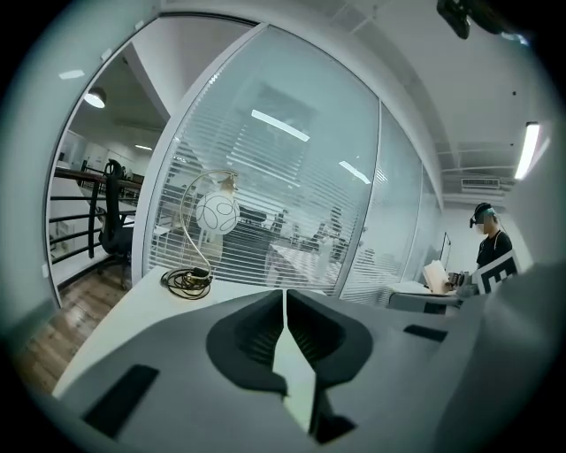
Input: I wonder if the spot at (x=361, y=252) is further away from the camera than the spot at (x=386, y=252). (Y/N)
Output: N.
Input: Quick one: depth of the spot at (x=391, y=131)?
Output: 80 centimetres.
Input: Between the spot at (x=338, y=248) and the spot at (x=286, y=246), which is further from where the shot was taken?
Output: The spot at (x=338, y=248).
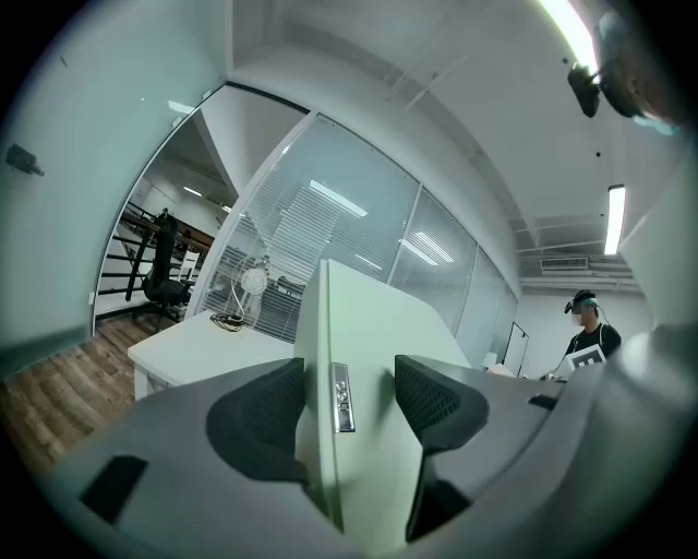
Input: I wonder if the spot at (x=477, y=232) is further away from the camera than the spot at (x=220, y=363). (Y/N)
Output: Y.
Input: Quick one: depth of the spot at (x=376, y=260)?
Output: 111 centimetres.
Input: Between the spot at (x=304, y=261) and the spot at (x=453, y=179), which is further from where the shot was taken?
Output: The spot at (x=453, y=179).
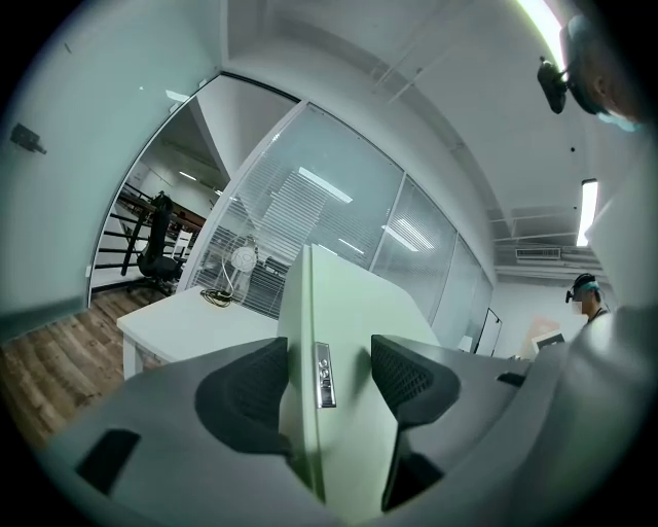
Input: I wonder if the spot at (x=213, y=284) is further away from the camera than the spot at (x=295, y=148). (Y/N)
Output: N.
Input: Quick one: depth of the spot at (x=409, y=221)?
Output: 126 centimetres.
Input: Between the spot at (x=218, y=240) and the spot at (x=417, y=176), which is further from where the shot was taken?
Output: The spot at (x=417, y=176).
